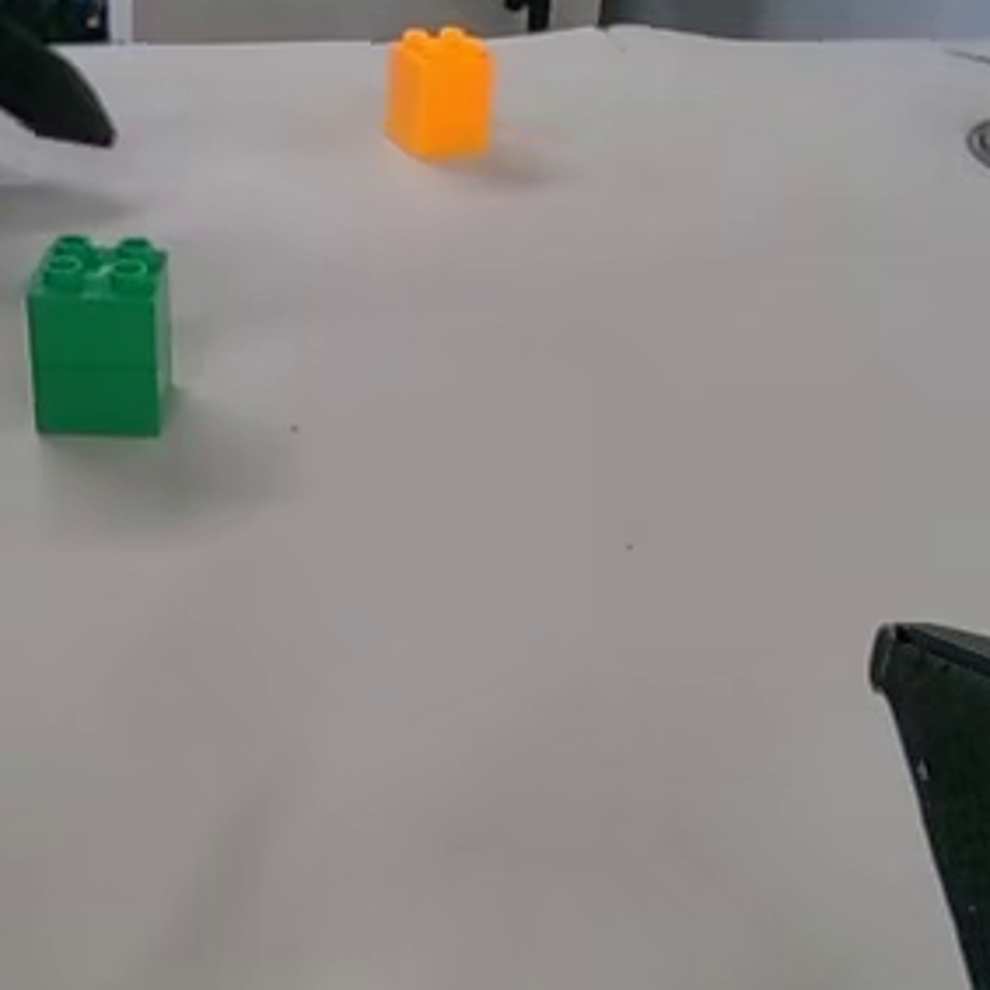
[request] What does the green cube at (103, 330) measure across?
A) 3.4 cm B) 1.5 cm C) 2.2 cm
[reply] A)
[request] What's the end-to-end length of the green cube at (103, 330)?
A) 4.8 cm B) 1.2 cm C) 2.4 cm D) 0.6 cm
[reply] A)
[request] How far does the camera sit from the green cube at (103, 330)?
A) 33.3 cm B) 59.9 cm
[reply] A)
